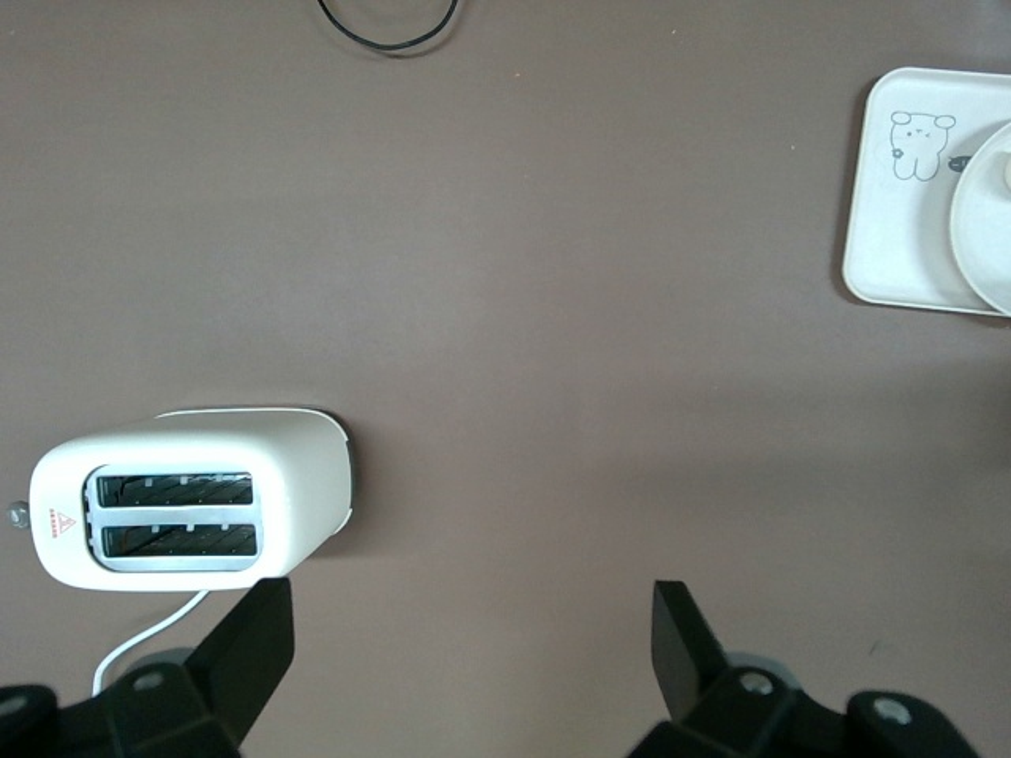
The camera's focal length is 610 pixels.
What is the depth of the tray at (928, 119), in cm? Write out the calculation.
Actual size ≈ 22.4 cm
Opposite edges: (923, 306), (931, 69)
Apparent size = √((931 - 923)² + (306 - 69)²) = 237 px
Depth = focal length · actual size / apparent size = 610 · 22.4 / 237 = 57.7 cm
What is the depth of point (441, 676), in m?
0.637
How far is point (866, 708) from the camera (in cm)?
9.8
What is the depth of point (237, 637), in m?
0.121
